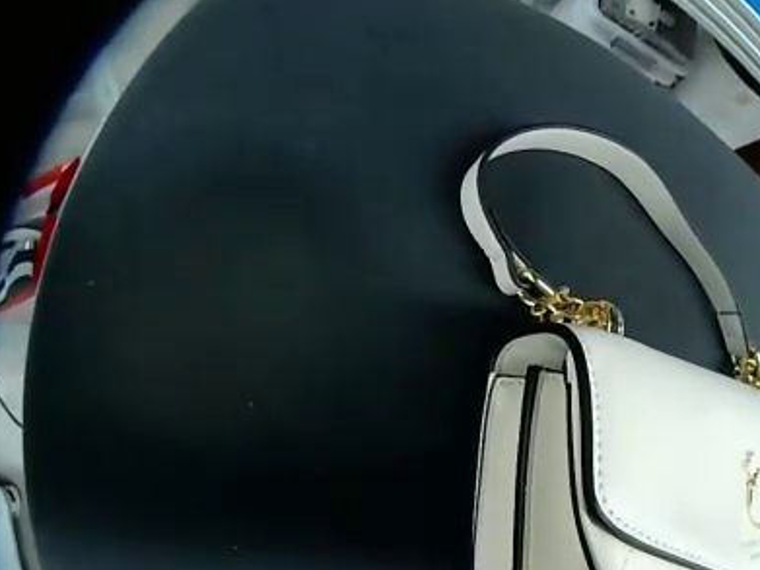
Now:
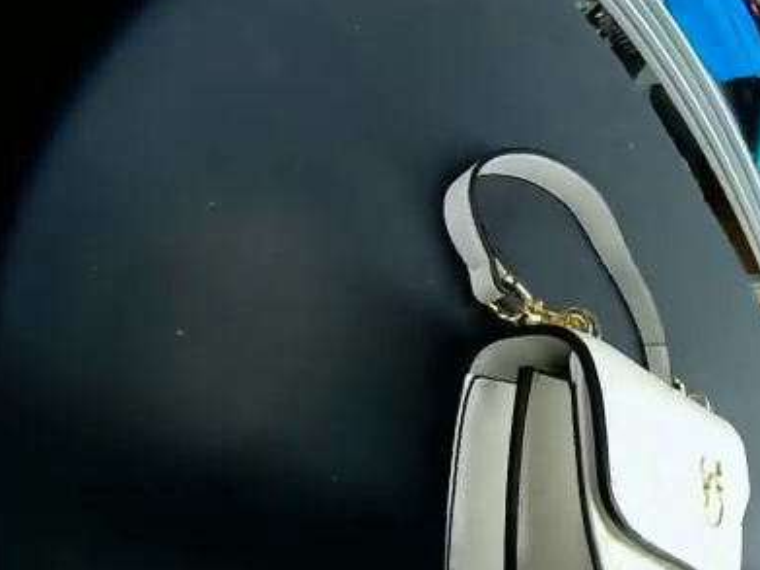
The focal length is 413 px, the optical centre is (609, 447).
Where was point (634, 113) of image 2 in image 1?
out of view
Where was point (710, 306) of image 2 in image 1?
out of view
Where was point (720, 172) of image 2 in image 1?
out of view
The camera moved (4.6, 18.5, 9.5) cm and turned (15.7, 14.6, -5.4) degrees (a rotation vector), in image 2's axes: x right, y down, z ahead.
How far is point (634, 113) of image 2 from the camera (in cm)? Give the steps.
In image 1: out of view, so can't triangulate
Depth ≈ 24.2 cm
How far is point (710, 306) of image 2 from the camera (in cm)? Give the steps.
In image 1: out of view, so can't triangulate
Depth ≈ 35.6 cm
